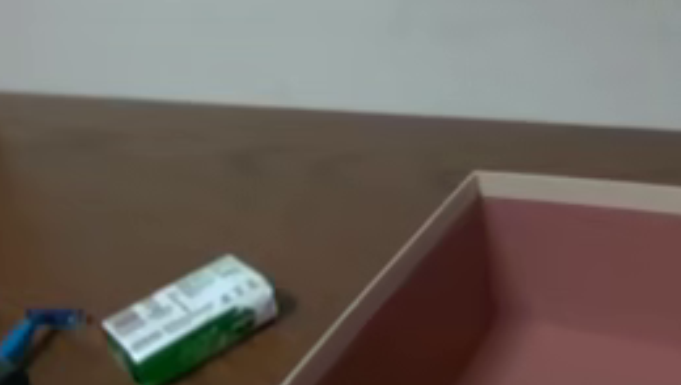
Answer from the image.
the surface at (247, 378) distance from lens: 0.476 m
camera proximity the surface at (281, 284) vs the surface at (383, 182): the surface at (281, 284)
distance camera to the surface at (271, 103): 0.850 m
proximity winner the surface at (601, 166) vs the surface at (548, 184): the surface at (548, 184)
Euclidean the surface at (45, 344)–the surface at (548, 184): 0.328 m
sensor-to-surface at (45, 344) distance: 0.551 m
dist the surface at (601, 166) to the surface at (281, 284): 0.243 m
